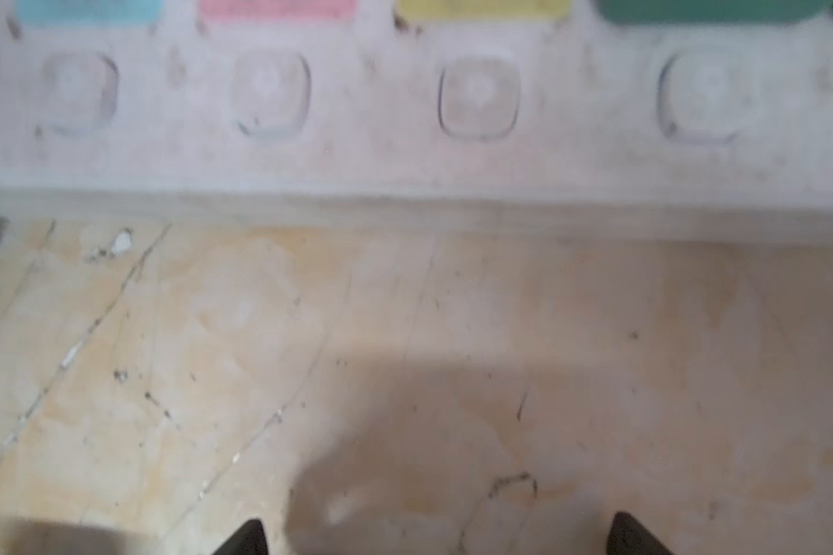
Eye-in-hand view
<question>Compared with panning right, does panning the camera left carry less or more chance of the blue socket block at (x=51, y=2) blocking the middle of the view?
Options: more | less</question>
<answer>more</answer>
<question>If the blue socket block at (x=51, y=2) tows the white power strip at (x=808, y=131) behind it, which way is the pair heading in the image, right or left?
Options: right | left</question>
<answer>left</answer>
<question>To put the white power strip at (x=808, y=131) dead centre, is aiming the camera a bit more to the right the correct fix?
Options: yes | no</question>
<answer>yes</answer>
